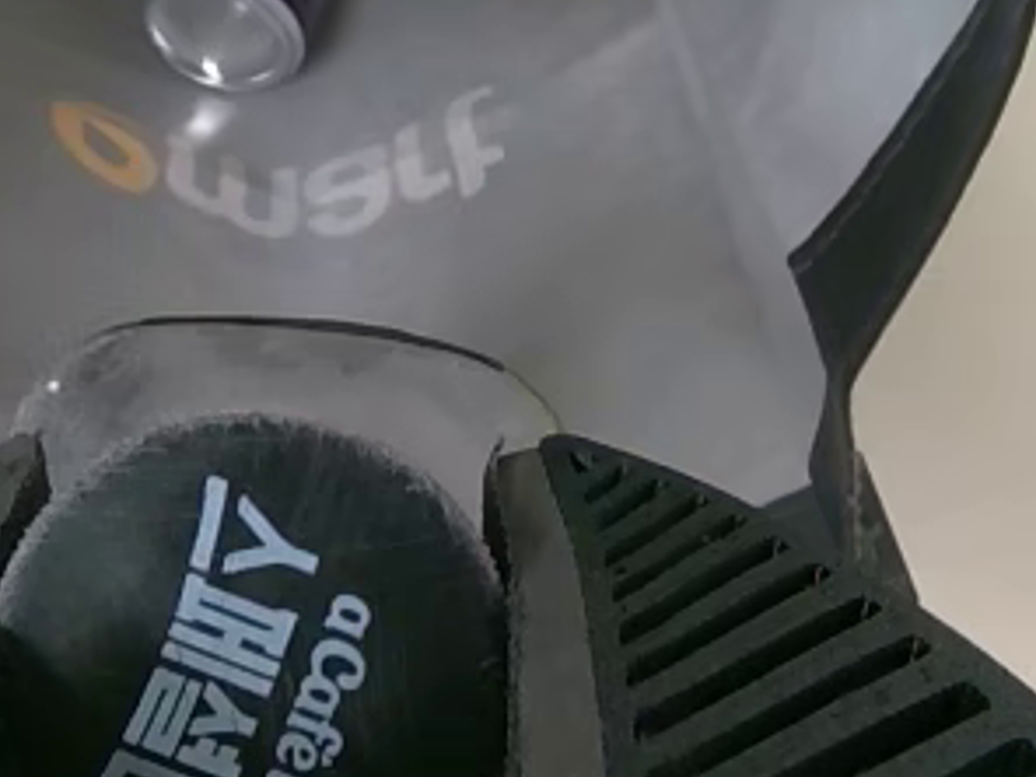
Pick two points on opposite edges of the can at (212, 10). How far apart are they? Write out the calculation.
Real size: about 5.5 cm
Edges: (145, 10), (320, 10)
Size in the image = 320 - 145 = 175 px
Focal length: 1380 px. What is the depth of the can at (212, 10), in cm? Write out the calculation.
Depth = focal length * real size / size in the image = 1380 * 5.5 / 175 = 43.4 cm
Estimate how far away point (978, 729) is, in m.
0.078
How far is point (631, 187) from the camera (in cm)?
35.8
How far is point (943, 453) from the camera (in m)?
0.430
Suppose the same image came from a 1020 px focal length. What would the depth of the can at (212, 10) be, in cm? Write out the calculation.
Depth = focal length * real size / size in the image = 1020 * 5.5 / 175 = 32.1 cm
